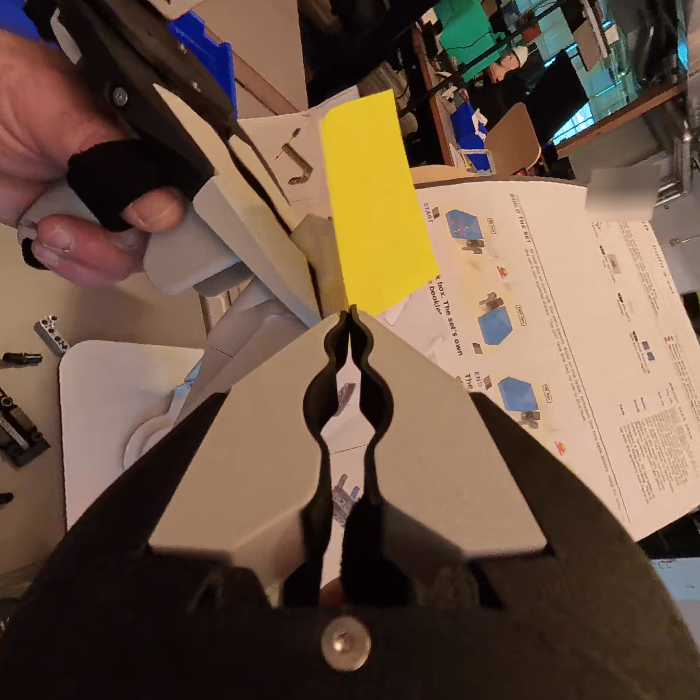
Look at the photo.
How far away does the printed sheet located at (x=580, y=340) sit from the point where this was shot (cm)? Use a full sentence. From the lens, the printed sheet located at (x=580, y=340) is about 32.0 cm away.
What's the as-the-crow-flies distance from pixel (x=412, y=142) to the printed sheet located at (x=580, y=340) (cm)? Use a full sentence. The 3D distance between pixel (x=412, y=142) and the printed sheet located at (x=580, y=340) comes to 247.8 cm.
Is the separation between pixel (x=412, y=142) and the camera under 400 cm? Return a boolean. true
